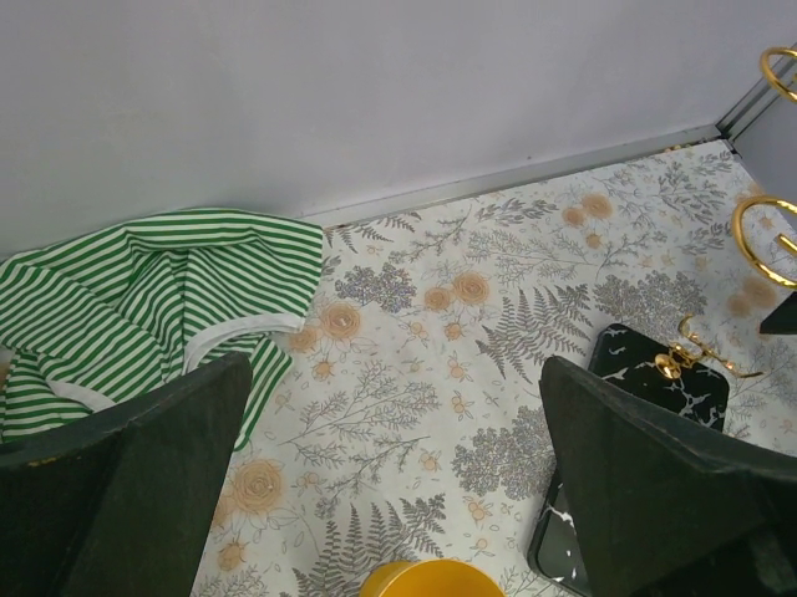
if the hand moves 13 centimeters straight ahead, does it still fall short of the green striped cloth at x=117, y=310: Yep.
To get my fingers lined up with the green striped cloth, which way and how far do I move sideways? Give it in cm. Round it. Roughly 26 centimeters left.
